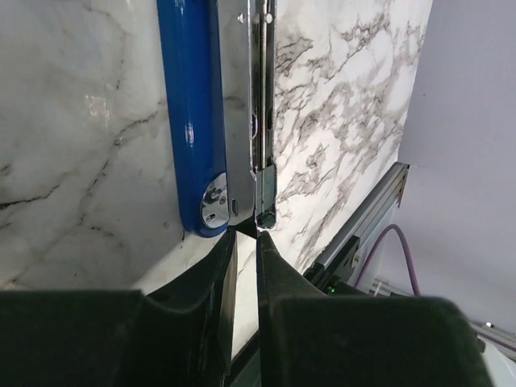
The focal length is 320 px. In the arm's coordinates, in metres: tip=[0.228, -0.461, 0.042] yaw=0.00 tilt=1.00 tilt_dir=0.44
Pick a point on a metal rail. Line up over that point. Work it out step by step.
Metal rail: at (363, 218)
Spot straight below the gripper: (222, 226)
Error right in the image ≈ 0.297 m
Error up in the image ≈ -0.156 m, ignoring height (the point only appears above the landing spot because of the viewpoint)
Image right, in the arm's axes = (cos(yaw), sin(yaw)) = (cos(0.00), sin(0.00)) = (1.000, 0.000)
Image up, in the arm's axes = (-sin(yaw), cos(yaw)) = (0.000, 1.000)
Move = error right * image right + error up * image up = 0.297 * (1.000, 0.000) + (-0.156) * (0.000, 1.000) = (0.297, -0.156) m
New position = tip + move = (0.228, -0.461) + (0.297, -0.156) = (0.525, -0.617) m
Distance to move = sqrt(0.297^2 + (-0.156)^2) = 0.335 m
Already lined up (within 0.02 m)? 0.335 >= 0.02, so no
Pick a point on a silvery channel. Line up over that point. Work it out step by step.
Silvery channel: at (256, 97)
Spot straight below the gripper: (222, 226)
Error right in the image ≈ 0.003 m
Error up in the image ≈ 0.065 m
Image right, in the arm's axes = (cos(yaw), sin(yaw)) = (cos(0.00), sin(0.00)) = (1.000, 0.000)
Image up, in the arm's axes = (-sin(yaw), cos(yaw)) = (0.000, 1.000)
Move = error right * image right + error up * image up = 0.003 * (1.000, 0.000) + 0.065 * (0.000, 1.000) = (0.003, 0.065) m
New position = tip + move = (0.228, -0.461) + (0.003, 0.065) = (0.231, -0.396) m
Distance to move = sqrt(0.003^2 + 0.065^2) = 0.065 m
Already lined up (within 0.02 m)? 0.065 >= 0.02, so no
